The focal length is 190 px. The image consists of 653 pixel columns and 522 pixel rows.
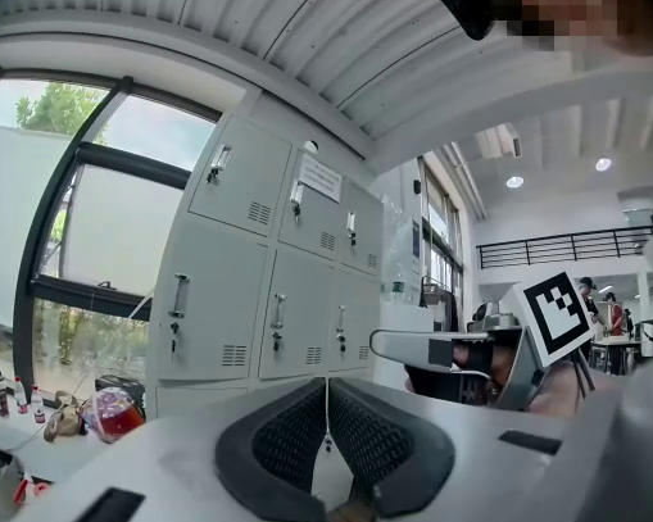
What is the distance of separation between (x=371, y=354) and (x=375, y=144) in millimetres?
1953

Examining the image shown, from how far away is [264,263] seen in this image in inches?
23.44

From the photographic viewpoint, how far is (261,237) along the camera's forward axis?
600 mm

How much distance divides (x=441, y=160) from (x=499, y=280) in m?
3.871

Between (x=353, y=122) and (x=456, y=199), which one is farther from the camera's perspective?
(x=456, y=199)

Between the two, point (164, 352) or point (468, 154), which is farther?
point (468, 154)

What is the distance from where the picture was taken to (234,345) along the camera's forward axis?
48.6 cm

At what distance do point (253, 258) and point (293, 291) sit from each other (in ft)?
0.567

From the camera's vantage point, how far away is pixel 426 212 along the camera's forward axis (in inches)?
142.24

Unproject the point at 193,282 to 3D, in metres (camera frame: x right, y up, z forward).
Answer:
(-0.346, -0.050, 0.441)

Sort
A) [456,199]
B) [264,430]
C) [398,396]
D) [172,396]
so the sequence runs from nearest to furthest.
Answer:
1. [264,430]
2. [398,396]
3. [172,396]
4. [456,199]

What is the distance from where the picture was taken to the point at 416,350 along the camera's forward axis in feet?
0.467

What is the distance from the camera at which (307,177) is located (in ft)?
2.500

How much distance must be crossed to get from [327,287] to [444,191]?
583.2 cm

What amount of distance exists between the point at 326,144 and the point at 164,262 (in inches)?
63.04

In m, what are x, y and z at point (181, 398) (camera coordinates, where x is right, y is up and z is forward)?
(-0.385, -0.353, 0.361)

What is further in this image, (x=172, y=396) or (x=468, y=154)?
(x=468, y=154)

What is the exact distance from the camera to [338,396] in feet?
0.285

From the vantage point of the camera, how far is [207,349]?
43.2cm

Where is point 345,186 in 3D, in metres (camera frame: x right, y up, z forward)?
(0.091, 0.355, 0.905)

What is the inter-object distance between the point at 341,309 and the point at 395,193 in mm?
1931

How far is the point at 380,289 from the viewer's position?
37.92 inches

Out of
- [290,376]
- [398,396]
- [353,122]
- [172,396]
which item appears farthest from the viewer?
[353,122]
